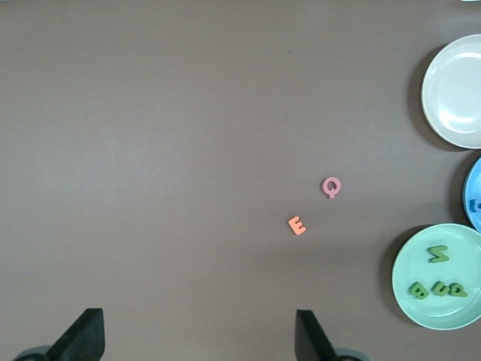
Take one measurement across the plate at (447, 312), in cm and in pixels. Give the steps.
True span ≈ 19.8 cm
Edge pixels: (439, 224), (439, 329)
Apparent span = 329 − 224 = 105 px
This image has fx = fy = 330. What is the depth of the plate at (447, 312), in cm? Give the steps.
Distance from the camera = focal length × true span ÷ apparent span = 330 × 19.8 ÷ 105 = 62.2 cm
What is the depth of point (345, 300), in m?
0.62
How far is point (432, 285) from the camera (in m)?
0.61
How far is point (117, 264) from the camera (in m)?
0.61
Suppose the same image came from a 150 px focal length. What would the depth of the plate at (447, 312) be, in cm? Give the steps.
Distance from the camera = focal length × true span ÷ apparent span = 150 × 19.8 ÷ 105 = 28.3 cm
